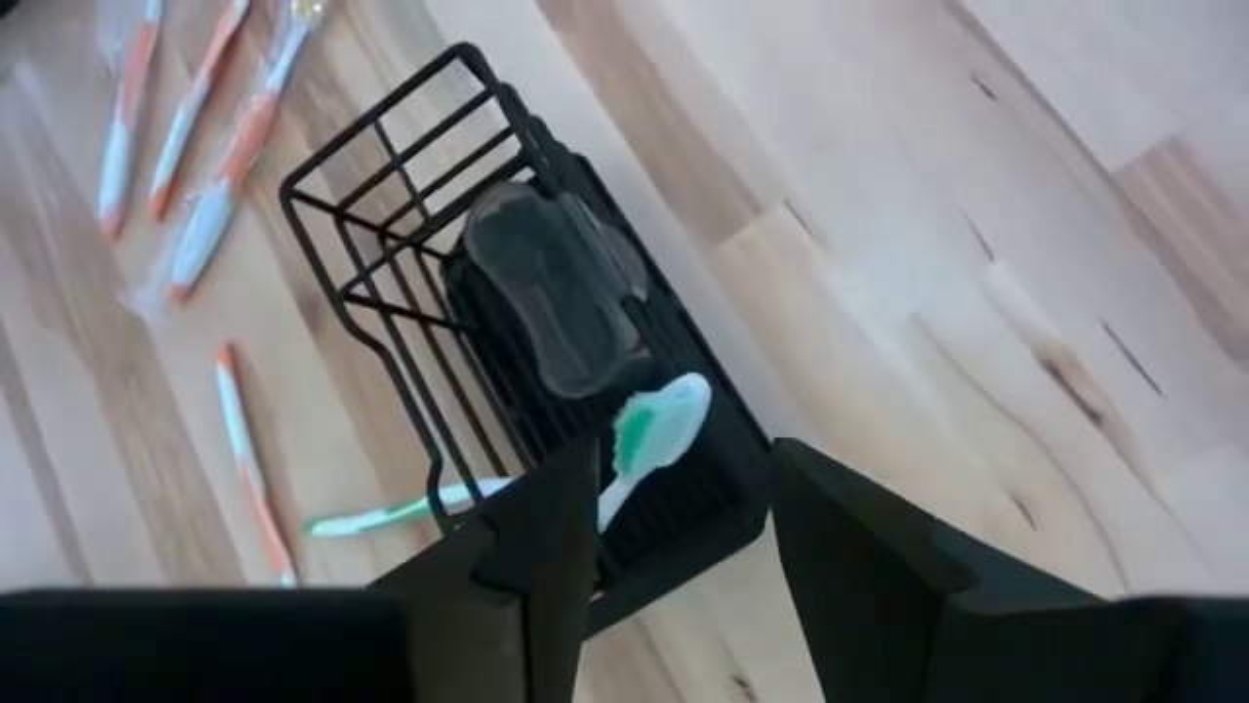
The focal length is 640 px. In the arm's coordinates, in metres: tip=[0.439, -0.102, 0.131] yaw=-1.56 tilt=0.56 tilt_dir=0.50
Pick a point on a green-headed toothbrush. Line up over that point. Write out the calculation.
Green-headed toothbrush: pixel (654, 430)
Going straight down, the gripper lands at: (756, 446)
Offset right in the picture ~ -0.012 m
Offset up in the picture ~ 0.006 m
Picture right, in the arm's axes = (cos(yaw), sin(yaw)) = (cos(-1.56), sin(-1.56)) = (0.011, -1.000)
Picture up, in the arm's axes = (-sin(yaw), cos(yaw)) = (1.000, 0.011)
Move = offset right * picture right + offset up * picture up = -0.012 * (0.011, -1.000) + 0.006 * (1.000, 0.011) = (0.006, 0.012) m
Target = tip + move = (0.439, -0.102) + (0.006, 0.012) = (0.445, -0.090) m
Length of the move = sqrt(0.006**2 + 0.012**2) = 0.013 m
Lined up already (within 0.02 m)? 0.013 < 0.02, so yes
